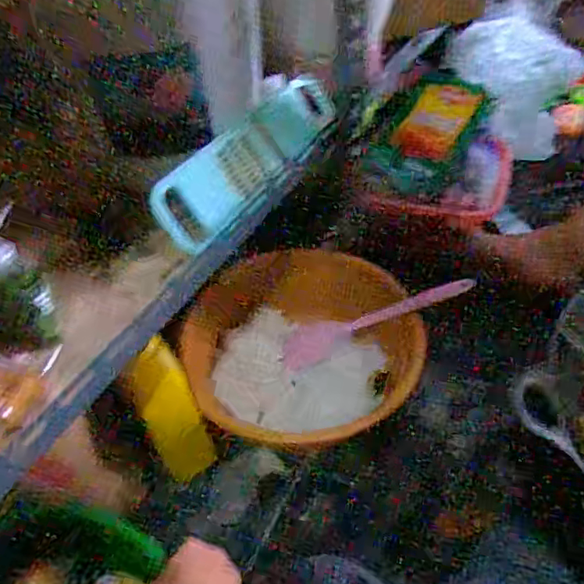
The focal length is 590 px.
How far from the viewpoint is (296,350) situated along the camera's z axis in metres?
0.755

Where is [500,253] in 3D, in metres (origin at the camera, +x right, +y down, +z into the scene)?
(0.268, -0.050, 0.761)

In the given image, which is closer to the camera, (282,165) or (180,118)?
(180,118)

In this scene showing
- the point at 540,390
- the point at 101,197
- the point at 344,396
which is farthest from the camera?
the point at 344,396

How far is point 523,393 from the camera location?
0.676 meters

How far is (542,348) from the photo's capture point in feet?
2.319

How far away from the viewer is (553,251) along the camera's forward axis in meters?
0.758

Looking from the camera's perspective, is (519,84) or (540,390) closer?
(540,390)

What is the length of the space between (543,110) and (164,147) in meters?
0.683

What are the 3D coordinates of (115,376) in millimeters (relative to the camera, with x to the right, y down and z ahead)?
(-169, 81, 566)

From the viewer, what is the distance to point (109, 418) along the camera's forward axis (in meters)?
0.577

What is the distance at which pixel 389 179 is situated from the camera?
77.5 cm

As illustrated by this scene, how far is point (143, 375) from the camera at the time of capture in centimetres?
59.3

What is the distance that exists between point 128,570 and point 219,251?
0.322 m

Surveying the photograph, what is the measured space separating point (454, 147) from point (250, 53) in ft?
1.124

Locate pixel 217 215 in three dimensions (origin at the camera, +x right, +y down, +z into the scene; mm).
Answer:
(-75, -78, 597)

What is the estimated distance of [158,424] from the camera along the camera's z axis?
24.17 inches

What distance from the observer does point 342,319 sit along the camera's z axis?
2.481 feet

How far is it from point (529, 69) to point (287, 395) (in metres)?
0.655

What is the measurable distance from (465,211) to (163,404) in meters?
0.453

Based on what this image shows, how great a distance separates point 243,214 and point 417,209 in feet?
0.841

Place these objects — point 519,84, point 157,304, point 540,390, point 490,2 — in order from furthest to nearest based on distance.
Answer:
point 490,2 > point 519,84 > point 540,390 > point 157,304

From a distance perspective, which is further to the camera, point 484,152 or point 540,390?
point 484,152
